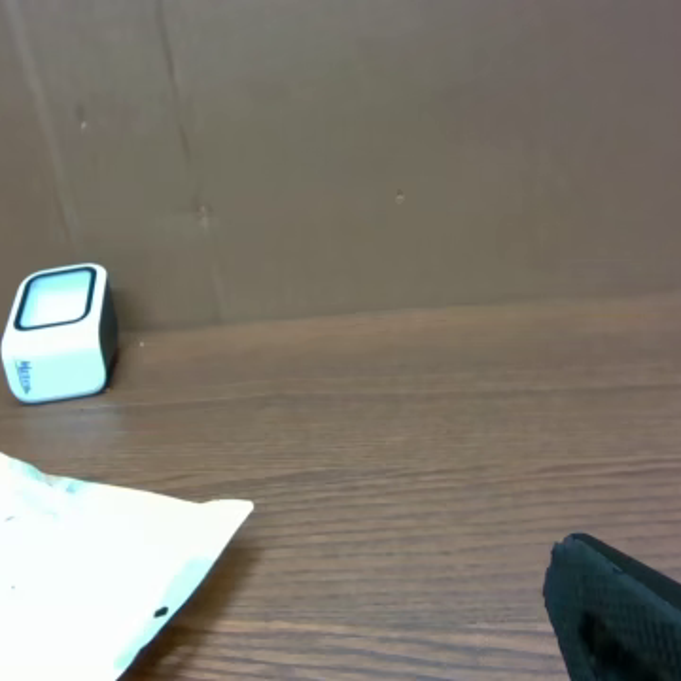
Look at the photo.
**The white pouch, relative to the gripper: left side or right side?**
left

**What's the approach distance from the fingertips to the white pouch, in mm?**
180

